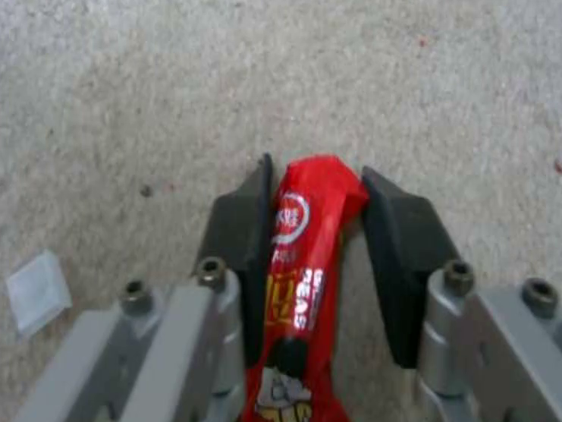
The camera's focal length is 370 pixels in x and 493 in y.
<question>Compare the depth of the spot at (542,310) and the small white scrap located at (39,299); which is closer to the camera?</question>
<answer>Between the spot at (542,310) and the small white scrap located at (39,299), the lens is nearest to the spot at (542,310).</answer>
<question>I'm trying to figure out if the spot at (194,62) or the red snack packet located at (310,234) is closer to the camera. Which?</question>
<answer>When the spot at (194,62) and the red snack packet located at (310,234) are compared by distance to the camera, the closer is the red snack packet located at (310,234).</answer>
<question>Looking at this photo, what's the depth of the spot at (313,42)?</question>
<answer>The spot at (313,42) is at a depth of 0.145 m.</answer>
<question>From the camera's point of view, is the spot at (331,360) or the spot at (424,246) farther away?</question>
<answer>Depth comparison of the spot at (424,246) and the spot at (331,360): the farther is the spot at (331,360).</answer>
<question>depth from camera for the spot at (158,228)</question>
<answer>The spot at (158,228) appears at a camera distance of 0.124 m.</answer>
